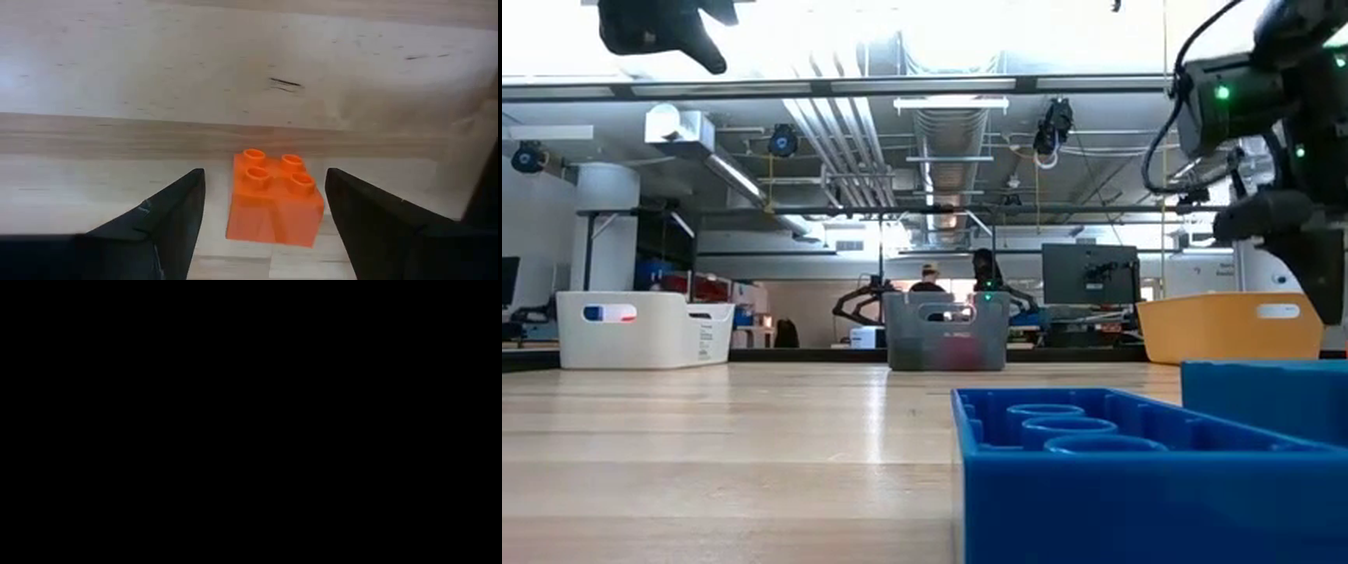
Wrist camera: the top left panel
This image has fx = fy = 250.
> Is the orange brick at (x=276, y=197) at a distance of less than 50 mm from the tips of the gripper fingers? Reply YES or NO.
YES.
